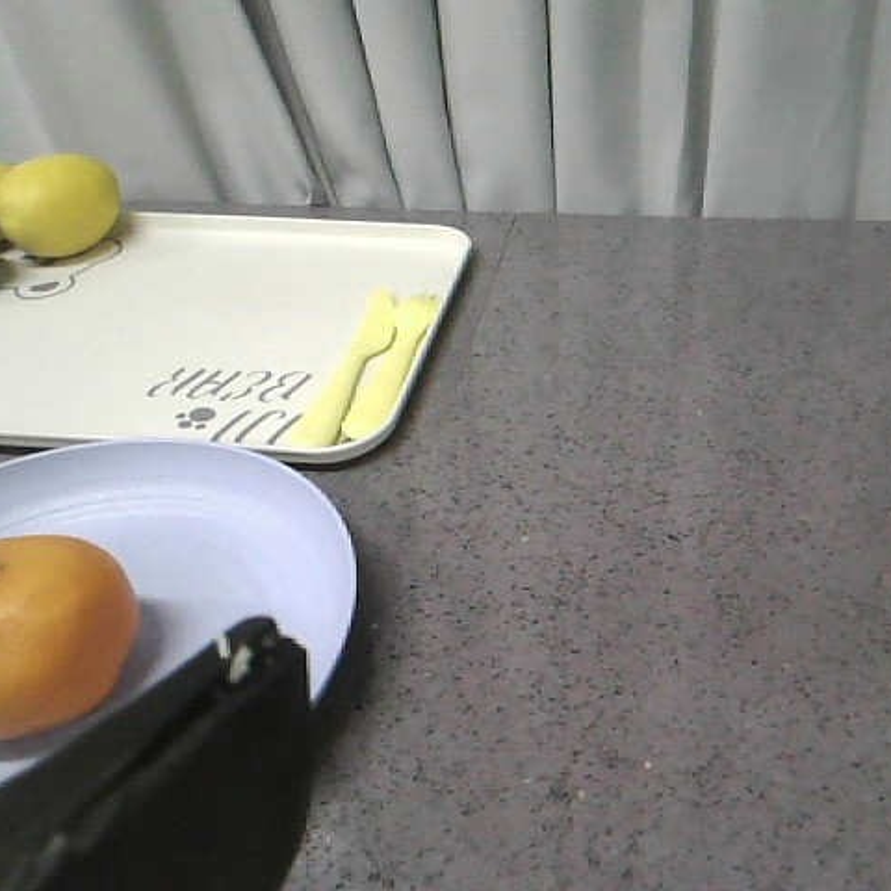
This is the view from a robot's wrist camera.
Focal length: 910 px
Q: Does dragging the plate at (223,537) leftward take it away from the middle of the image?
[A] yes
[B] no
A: A
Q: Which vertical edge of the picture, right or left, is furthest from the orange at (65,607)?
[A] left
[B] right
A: B
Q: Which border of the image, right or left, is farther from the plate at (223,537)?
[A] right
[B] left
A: A
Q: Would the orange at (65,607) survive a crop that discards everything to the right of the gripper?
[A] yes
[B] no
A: A
